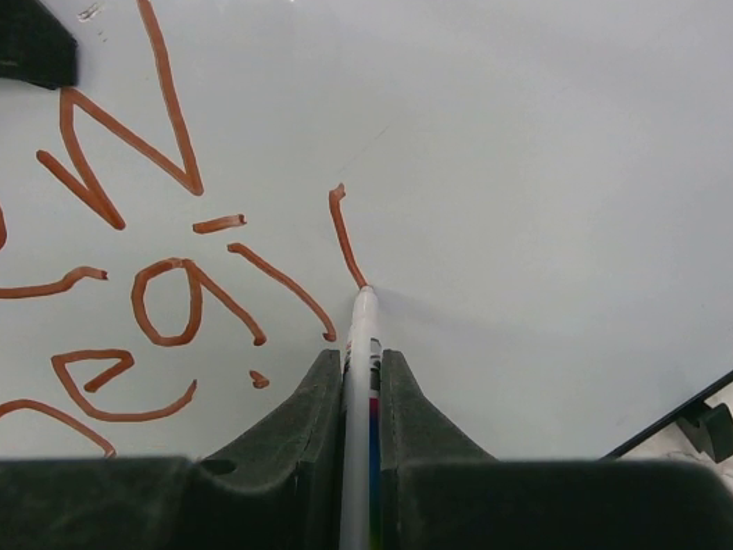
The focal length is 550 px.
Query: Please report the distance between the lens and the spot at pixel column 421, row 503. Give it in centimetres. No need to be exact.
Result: 4 centimetres.
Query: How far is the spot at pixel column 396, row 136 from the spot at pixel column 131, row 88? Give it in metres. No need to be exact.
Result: I get 0.08 metres.
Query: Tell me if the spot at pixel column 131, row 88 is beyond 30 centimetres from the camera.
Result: No.
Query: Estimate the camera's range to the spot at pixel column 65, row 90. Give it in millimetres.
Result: That's 150 millimetres.
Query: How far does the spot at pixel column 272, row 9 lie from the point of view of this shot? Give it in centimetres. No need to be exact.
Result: 15 centimetres or so.
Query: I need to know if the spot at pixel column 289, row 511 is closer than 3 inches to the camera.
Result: Yes.
